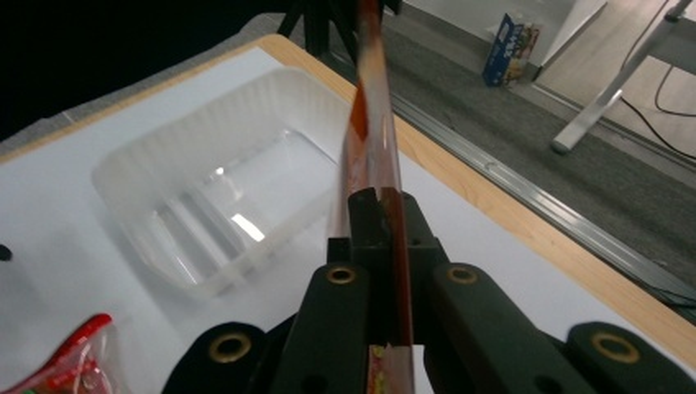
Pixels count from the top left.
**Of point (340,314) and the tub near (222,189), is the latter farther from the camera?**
Yes

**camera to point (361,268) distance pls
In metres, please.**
0.074

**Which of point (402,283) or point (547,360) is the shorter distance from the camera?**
point (547,360)

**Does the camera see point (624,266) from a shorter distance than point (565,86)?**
Yes

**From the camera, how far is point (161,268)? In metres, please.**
0.356

